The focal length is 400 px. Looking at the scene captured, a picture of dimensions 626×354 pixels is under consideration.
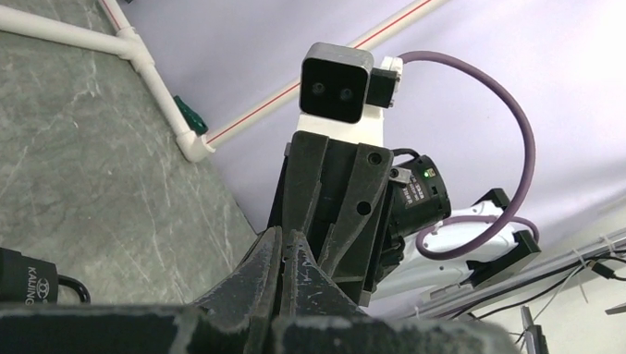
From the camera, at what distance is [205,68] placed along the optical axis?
2.467 feet

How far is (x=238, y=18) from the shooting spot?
28.40 inches

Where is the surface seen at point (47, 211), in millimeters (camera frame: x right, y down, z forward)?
(-254, 33, 372)

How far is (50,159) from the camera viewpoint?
406 mm

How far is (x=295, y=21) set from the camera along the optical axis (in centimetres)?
71.0

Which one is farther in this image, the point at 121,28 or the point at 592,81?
the point at 592,81

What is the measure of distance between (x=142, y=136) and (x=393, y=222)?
42.1cm

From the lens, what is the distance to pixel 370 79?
0.807ft

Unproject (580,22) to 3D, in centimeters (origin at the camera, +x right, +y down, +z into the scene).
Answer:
(43.0, -24.8, 65.5)

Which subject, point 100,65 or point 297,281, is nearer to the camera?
point 297,281

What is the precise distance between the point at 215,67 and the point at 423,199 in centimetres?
56.1

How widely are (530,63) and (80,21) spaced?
0.711 m

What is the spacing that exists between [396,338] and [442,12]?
2.412 feet

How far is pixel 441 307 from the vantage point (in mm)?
765

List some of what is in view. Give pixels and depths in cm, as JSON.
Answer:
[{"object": "black padlock", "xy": [17, 281], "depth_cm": 28.7}]

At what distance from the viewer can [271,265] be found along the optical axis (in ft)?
0.339

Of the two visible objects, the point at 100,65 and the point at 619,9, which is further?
the point at 619,9

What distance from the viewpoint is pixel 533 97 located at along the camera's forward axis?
0.691 m
